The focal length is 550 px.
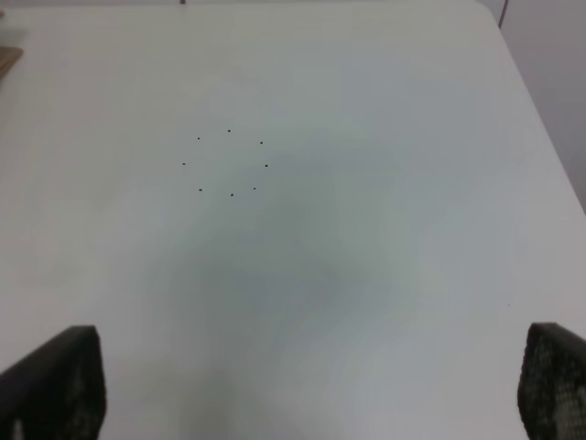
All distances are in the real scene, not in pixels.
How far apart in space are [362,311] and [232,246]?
0.12 metres

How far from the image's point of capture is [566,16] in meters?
0.65

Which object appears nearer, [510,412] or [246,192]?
[510,412]

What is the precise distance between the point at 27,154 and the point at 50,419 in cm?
45.6

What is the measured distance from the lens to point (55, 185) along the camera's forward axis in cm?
47.3

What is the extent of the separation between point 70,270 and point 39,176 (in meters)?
0.11

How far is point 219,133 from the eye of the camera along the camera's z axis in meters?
0.51

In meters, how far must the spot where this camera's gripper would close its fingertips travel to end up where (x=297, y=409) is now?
0.23

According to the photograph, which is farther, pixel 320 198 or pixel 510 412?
pixel 320 198

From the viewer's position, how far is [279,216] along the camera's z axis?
44.7 centimetres

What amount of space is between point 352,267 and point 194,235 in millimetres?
128

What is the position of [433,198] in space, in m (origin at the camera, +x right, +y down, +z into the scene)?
(0.116, -0.021, 0.452)

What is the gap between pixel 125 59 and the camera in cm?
59.1

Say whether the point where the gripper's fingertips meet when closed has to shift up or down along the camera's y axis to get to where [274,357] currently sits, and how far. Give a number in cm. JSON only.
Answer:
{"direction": "down", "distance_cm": 5.6}

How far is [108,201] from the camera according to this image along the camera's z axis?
460 mm

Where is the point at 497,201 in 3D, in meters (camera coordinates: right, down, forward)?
(0.166, -0.018, 0.446)

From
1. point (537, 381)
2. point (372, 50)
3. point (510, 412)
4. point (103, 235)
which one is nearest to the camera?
point (537, 381)

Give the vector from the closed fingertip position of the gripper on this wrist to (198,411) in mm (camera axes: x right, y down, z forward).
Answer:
(-60, 82, 214)

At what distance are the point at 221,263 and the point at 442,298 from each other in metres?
0.16

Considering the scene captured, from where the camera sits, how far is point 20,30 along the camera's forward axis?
2.065ft

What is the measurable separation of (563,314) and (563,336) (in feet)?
0.98

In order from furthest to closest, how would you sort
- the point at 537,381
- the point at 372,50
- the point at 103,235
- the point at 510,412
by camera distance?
the point at 372,50 → the point at 103,235 → the point at 510,412 → the point at 537,381

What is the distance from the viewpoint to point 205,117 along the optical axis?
1.730 ft

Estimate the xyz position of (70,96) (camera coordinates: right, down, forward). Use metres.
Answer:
(-0.217, -0.125, 0.550)

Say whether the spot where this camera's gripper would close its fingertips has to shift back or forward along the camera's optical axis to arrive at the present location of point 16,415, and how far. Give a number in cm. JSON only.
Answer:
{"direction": "back", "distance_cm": 3.5}

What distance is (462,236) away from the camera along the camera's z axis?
42.1cm

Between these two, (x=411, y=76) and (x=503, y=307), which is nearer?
(x=503, y=307)
